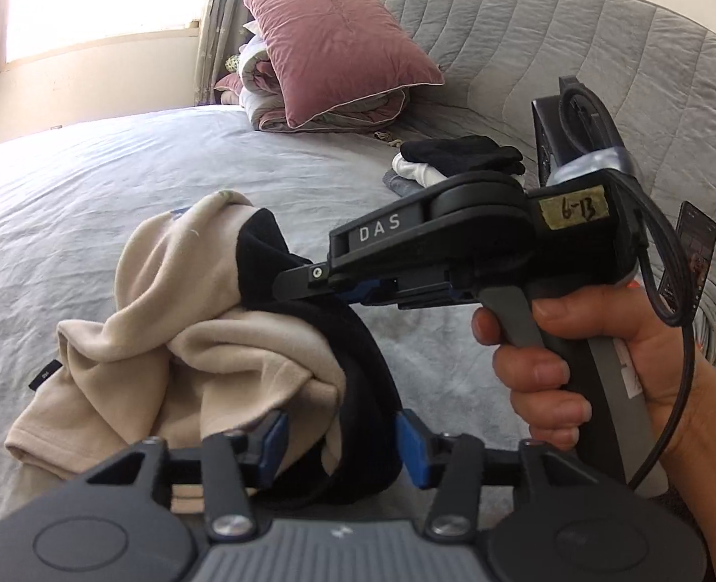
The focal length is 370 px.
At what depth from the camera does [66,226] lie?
38.5 centimetres

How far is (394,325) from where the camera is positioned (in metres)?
0.320

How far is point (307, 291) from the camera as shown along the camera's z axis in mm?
184

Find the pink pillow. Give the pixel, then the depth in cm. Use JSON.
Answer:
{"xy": [340, 47], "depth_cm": 77.3}

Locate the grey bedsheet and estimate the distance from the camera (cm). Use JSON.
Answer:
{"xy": [96, 191], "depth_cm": 49.7}

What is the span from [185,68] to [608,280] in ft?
8.496

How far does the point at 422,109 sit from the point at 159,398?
3.731 ft

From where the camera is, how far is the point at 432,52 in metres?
1.032

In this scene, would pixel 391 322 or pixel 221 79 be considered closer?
pixel 391 322

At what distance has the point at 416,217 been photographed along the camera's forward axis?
13.1 centimetres

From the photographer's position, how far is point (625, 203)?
102 mm

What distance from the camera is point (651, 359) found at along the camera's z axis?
0.119m

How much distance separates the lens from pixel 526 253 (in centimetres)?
13.5

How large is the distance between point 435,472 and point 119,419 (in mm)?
159

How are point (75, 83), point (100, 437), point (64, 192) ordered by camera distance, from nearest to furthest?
point (100, 437), point (64, 192), point (75, 83)

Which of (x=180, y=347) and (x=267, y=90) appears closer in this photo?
(x=180, y=347)

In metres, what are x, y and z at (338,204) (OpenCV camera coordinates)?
(-0.029, -0.129, 0.547)

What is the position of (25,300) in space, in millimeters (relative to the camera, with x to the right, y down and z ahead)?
(-326, -2, 259)

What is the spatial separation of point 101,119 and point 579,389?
8.784 ft
